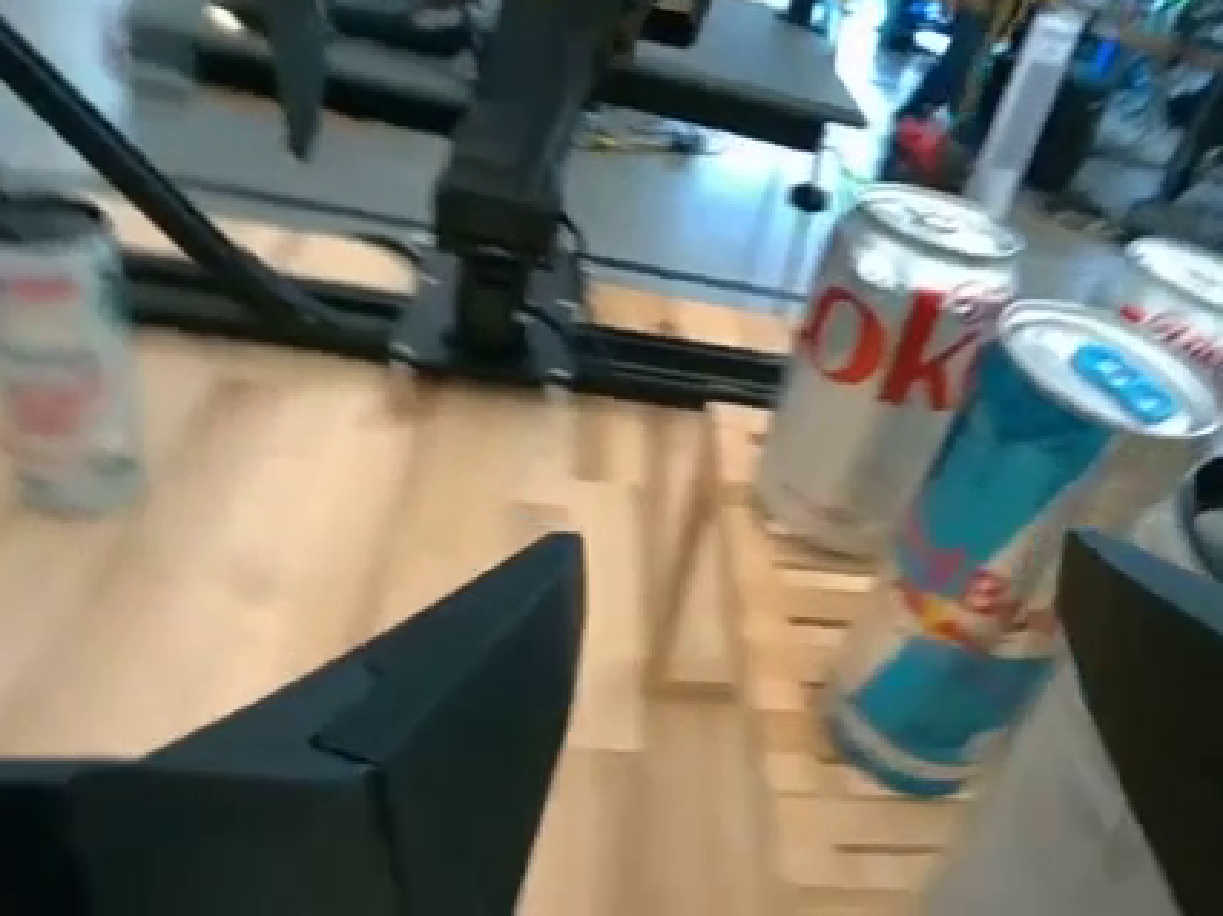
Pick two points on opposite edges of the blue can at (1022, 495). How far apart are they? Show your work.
True size ~ 14.4 cm
Endpoints: (838, 751), (1141, 332)
Size in pixels = sqrt((1141 - 838)**2 + (751 - 332)**2) = 517 px
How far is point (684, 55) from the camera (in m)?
1.049
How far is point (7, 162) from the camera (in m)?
0.655
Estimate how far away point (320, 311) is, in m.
0.649
